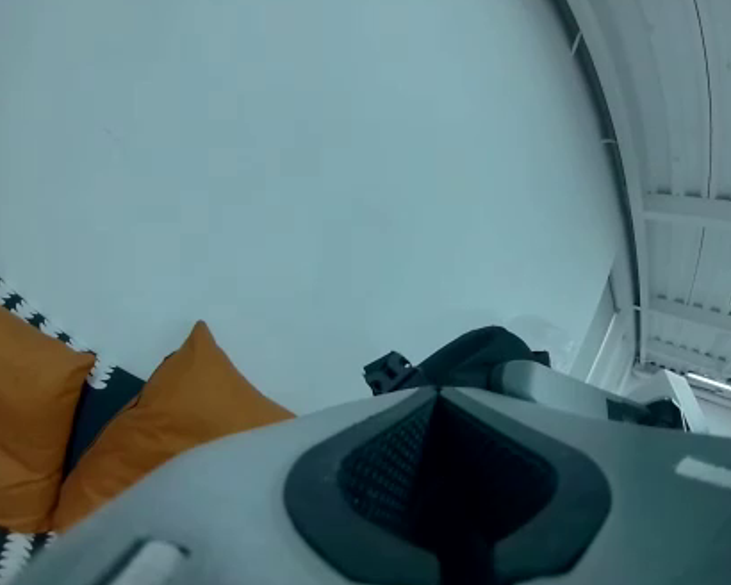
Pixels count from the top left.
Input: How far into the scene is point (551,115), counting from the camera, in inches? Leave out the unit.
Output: 33.8
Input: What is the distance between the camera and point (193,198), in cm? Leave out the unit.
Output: 49.0
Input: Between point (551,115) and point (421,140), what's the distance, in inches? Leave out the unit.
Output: 31.5
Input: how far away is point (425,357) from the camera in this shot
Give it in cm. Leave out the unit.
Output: 86.0
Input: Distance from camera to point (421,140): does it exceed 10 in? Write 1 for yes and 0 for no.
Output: 1
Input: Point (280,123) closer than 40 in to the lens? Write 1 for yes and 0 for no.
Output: 1
